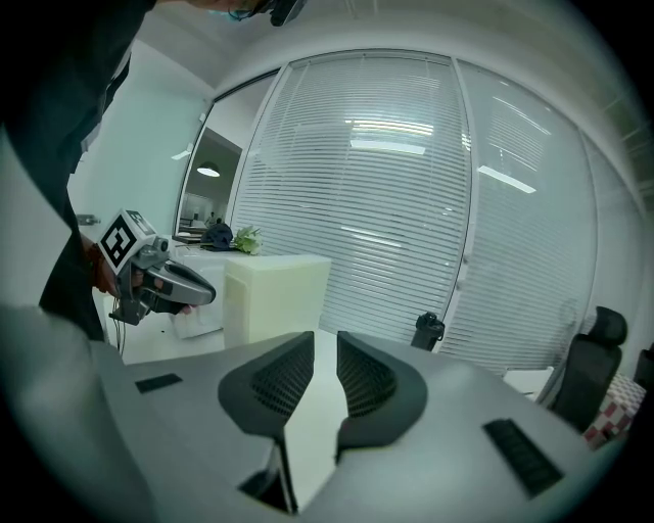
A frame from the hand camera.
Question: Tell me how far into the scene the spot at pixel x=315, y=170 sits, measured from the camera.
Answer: 626 mm

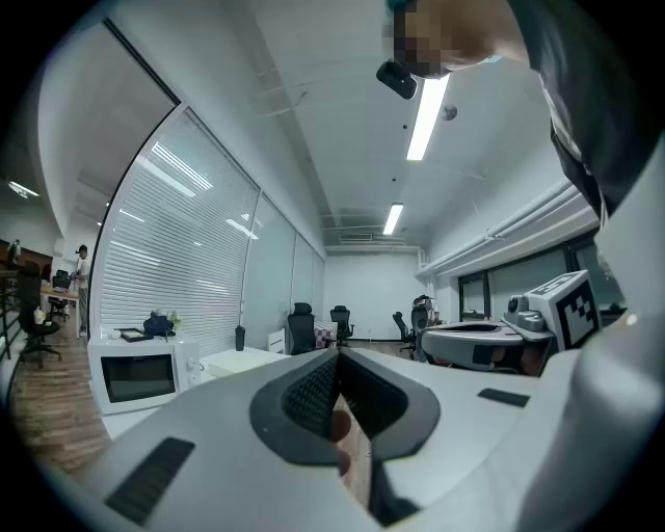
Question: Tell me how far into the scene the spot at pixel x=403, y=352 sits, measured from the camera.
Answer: 3330 mm

